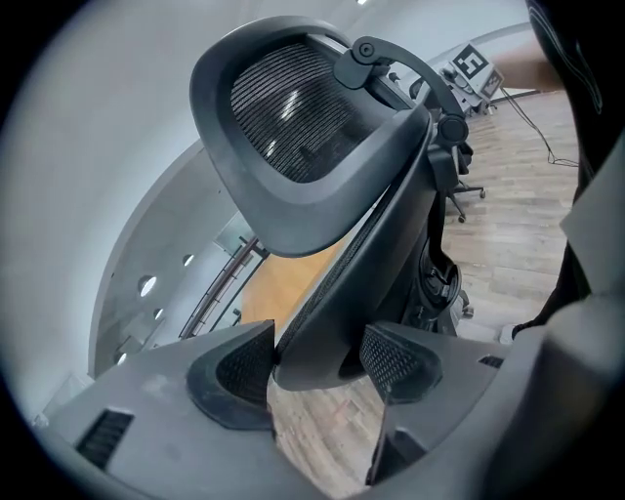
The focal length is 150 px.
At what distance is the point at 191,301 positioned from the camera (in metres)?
4.819

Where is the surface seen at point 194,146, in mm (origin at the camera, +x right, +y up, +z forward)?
(-1236, 1058, 1088)

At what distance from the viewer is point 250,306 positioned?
1035 millimetres

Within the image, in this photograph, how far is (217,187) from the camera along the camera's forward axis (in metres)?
4.236

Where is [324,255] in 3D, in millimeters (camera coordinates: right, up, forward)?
(51, -32, 733)

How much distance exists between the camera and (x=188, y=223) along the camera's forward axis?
13.191 ft

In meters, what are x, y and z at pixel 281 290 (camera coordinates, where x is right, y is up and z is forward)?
(-0.188, -0.238, 0.816)

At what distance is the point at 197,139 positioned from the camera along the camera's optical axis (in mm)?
1051

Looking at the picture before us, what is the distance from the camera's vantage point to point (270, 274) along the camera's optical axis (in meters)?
1.139

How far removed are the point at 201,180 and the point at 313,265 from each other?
15.048 ft

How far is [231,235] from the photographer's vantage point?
6.201 m

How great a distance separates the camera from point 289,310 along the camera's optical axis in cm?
63.6

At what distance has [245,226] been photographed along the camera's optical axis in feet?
20.809
